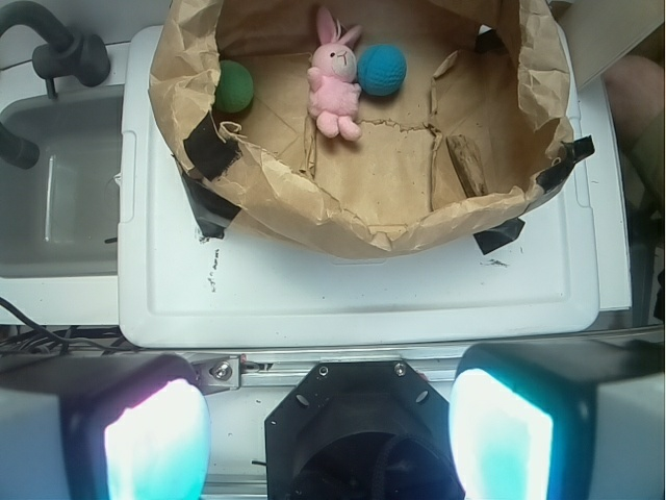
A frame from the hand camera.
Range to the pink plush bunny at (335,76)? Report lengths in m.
Looks like 0.270 m.
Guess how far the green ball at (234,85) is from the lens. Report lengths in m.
The green ball at (234,85) sits about 0.278 m away.
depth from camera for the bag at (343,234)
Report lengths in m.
The depth is 0.181 m.
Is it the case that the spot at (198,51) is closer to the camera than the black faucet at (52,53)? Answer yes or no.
yes
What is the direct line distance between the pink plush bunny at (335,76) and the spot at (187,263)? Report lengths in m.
0.198 m
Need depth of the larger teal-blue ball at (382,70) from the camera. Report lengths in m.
Roughly 0.271 m from the viewpoint.
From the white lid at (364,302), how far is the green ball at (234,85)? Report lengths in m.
I get 0.210 m.
